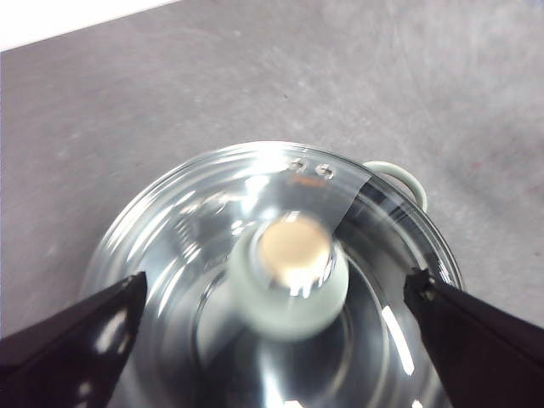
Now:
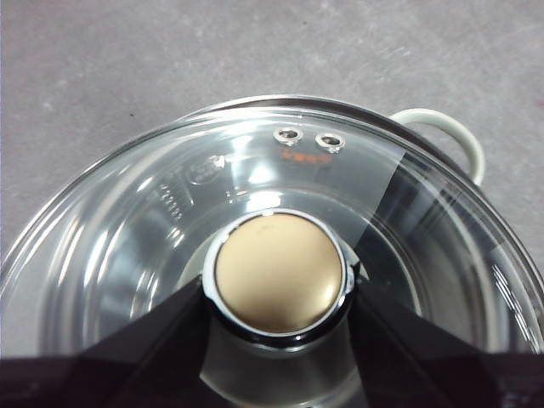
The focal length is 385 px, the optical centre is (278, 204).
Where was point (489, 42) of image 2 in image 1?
[433, 116]
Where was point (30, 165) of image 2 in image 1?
[44, 204]
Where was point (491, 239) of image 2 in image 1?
[431, 246]
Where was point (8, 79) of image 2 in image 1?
[26, 131]
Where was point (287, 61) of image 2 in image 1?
[271, 125]
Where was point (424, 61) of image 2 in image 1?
[382, 130]
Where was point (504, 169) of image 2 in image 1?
[449, 215]
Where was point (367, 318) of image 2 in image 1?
on the gripper
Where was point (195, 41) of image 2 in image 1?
[193, 106]
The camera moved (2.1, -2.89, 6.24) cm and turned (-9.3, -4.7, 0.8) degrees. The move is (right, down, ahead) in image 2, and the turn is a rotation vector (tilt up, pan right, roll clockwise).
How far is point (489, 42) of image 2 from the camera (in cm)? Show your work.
Match in image 1: (433, 116)
Lens distortion: small
With the camera's turn undone = (433, 116) rotated by (9.3, 4.7, -0.8) degrees = (479, 39)
Shift in x = 479 - 489 = -10 px
Pixels from centre = 479 - 278 = 201 px
Depth = (focal length * move right - pixels from centre * move ahead) / shift = (385 * 2.1 - 201 * 6.24) / (-10) = (808.5 - 1254.24) / (-10) = -445.74 / (-10) = 44.6 cm
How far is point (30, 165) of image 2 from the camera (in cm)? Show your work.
Match in image 1: (44, 204)
Lens distortion: small
With the camera's turn undone = (44, 204) rotated by (9.3, 4.7, -0.8) degrees = (82, 145)
Shift in x = 82 - 30 = 52 px
Pixels from centre = 82 - 278 = -196 px
Depth = (focal length * move right - pixels from centre * move ahead) / shift = (385 * 2.1 - (-196) * 6.24) / 52 = (808.5 - (-1223.04)) / 52 = 2031.54 / 52 = 39.1 cm
